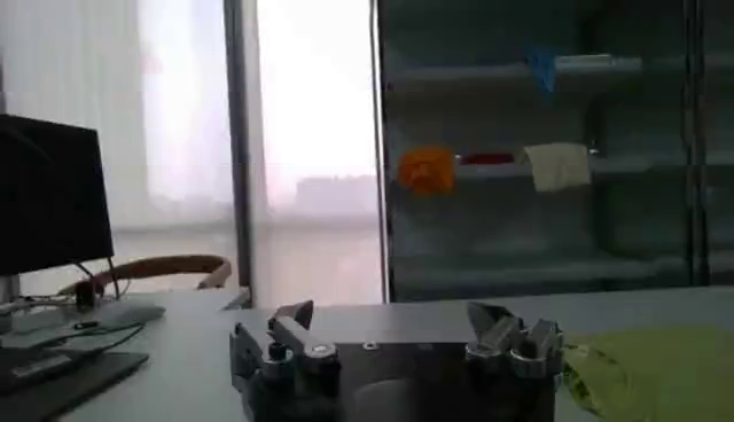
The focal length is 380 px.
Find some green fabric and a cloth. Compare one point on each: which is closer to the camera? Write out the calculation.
Green fabric: pixel (656, 374), depth ≈ 39.6 cm
Cloth: pixel (559, 159), depth ≈ 125.6 cm
Comparison: 39.6 < 125.6
Closer: green fabric
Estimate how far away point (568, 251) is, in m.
1.535
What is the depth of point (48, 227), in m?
0.812
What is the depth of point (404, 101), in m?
1.548
